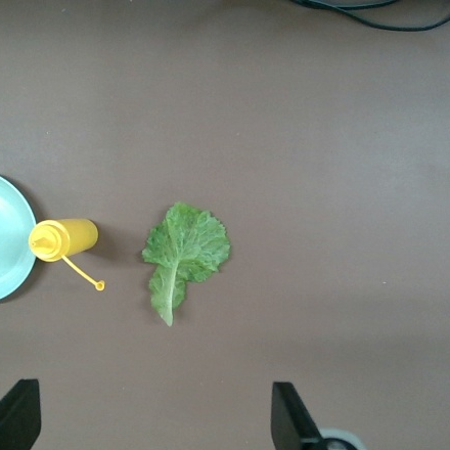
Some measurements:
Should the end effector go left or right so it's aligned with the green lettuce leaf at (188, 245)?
Right
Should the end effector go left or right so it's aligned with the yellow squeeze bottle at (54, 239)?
Left
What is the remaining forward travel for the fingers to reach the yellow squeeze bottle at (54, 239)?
Roughly 282 mm
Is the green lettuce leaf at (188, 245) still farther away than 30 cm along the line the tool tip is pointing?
Yes
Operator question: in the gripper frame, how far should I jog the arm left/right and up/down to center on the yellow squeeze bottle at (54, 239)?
132 mm left, then 36 mm up
